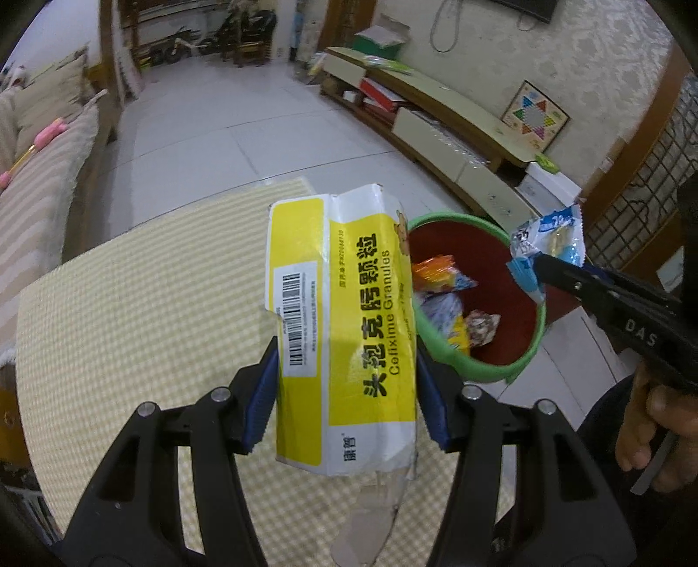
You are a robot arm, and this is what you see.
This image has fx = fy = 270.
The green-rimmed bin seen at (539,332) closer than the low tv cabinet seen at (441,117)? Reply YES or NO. YES
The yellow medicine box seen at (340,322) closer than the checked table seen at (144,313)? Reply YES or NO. YES
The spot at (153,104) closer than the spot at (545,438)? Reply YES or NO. NO
